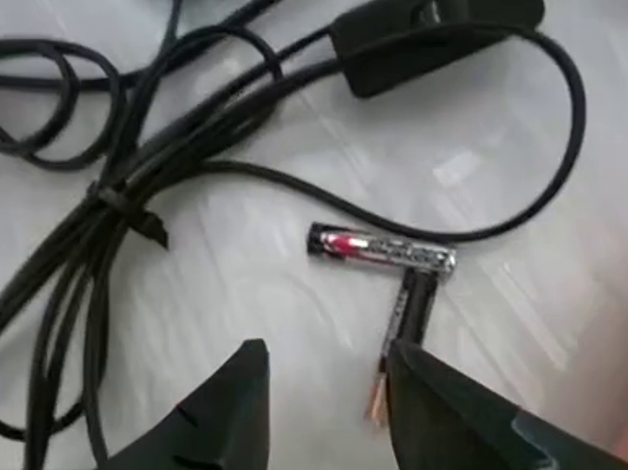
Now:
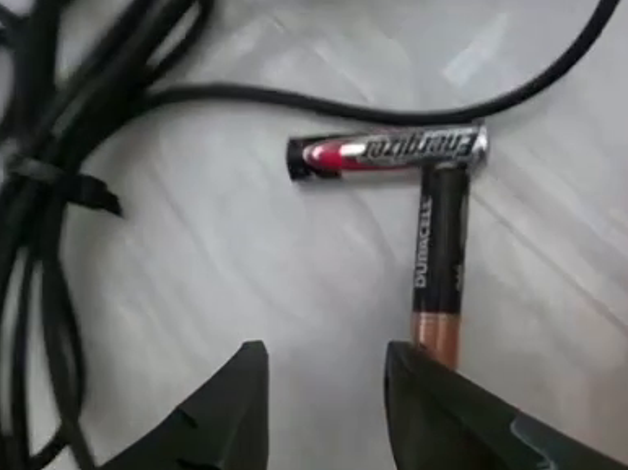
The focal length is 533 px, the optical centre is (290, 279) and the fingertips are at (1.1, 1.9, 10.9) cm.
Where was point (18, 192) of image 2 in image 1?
[93, 213]
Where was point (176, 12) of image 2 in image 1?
[257, 102]
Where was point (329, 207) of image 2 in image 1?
[330, 280]
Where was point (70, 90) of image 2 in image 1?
[154, 145]
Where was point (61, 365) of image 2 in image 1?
[89, 351]
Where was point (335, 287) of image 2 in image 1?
[323, 341]
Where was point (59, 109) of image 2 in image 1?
[142, 157]
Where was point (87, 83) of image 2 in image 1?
[173, 141]
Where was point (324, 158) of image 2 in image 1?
[336, 244]
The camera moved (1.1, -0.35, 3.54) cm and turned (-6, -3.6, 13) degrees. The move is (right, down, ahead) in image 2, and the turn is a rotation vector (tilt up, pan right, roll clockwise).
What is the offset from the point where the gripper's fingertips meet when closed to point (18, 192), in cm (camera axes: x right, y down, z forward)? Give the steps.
In image 1: (93, 213)
Lens distortion: small
With the camera's turn undone = (93, 213) rotated by (6, 3.6, -13) degrees = (112, 200)
Disparity in x = 112 - 18 = 94 px
Pixels from centre = 112 - 290 = -178 px
Depth = (focal length * move right - pixels from centre * move ahead) / disparity = (533 * 1.1 - (-178) * 3.54) / 94 = (586.3 - (-630.12)) / 94 = 1216.42 / 94 = 12.9 cm
Right of the camera = (x - centre x) * depth / focal length = (18 - 290) * 12.9 / 533 = -6.6 cm
Down from the camera = (y - centre y) * depth / focal length = (192 - 279) * 12.9 / 533 = -2.1 cm
From the fingertips = (right, down, depth) - fingertips = (-6.6, -2.1, 12.9) - (1.1, 1.9, 10.9) = (-7.7, -4.0, 2.0) cm
Between the fingers? no
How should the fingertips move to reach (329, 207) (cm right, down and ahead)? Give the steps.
In image 1: (330, 280)
Lens distortion: small
With the camera's turn undone = (330, 280) rotated by (6, 3.6, -13) degrees = (357, 211)
Disparity in x = 357 - 329 = 28 px
Pixels from centre = 357 - 290 = 67 px
Depth = (focal length * move right - pixels from centre * move ahead) / disparity = (533 * 1.1 - 67 * 3.54) / 28 = (586.3 - 237.18) / 28 = 349.12 / 28 = 12.5 cm
Right of the camera = (x - centre x) * depth / focal length = (329 - 290) * 12.5 / 533 = 0.9 cm
Down from the camera = (y - centre y) * depth / focal length = (207 - 279) * 12.5 / 533 = -1.7 cm
From the fingertips = (right, down, depth) - fingertips = (0.9, -1.7, 12.5) - (1.1, 1.9, 10.9) = (-0.2, -3.6, 1.6) cm
Between the fingers? no
